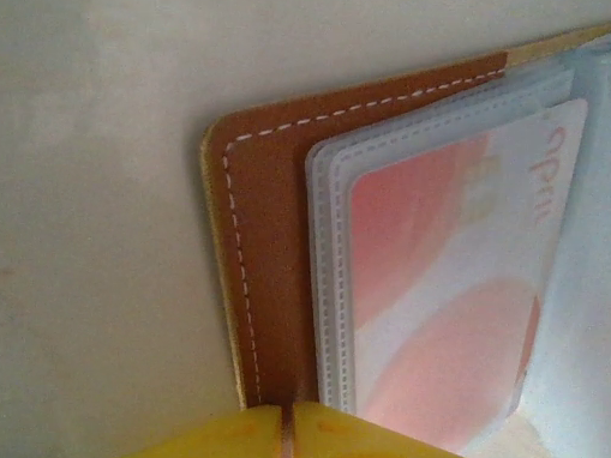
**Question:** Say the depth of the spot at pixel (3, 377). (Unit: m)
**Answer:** 0.058 m

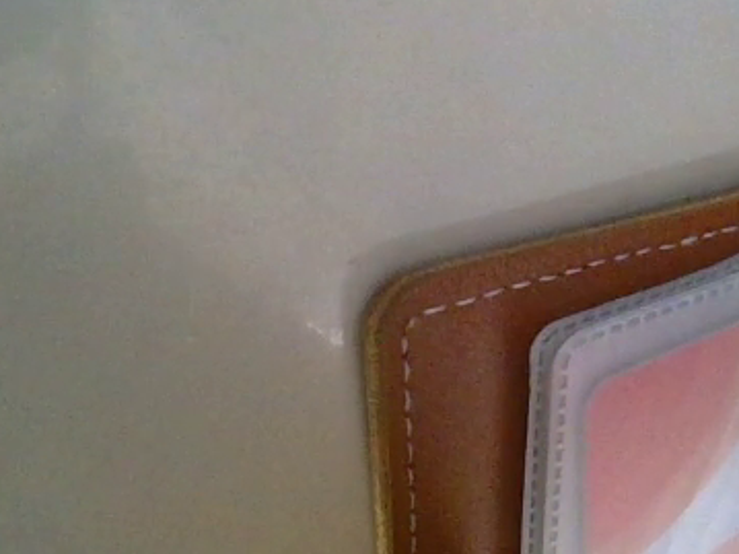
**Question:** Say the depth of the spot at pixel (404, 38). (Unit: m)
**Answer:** 0.063 m

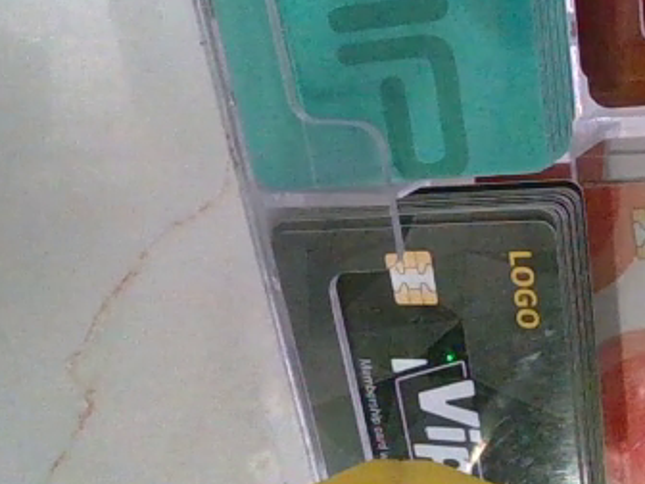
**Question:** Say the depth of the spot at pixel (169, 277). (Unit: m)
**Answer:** 0.130 m

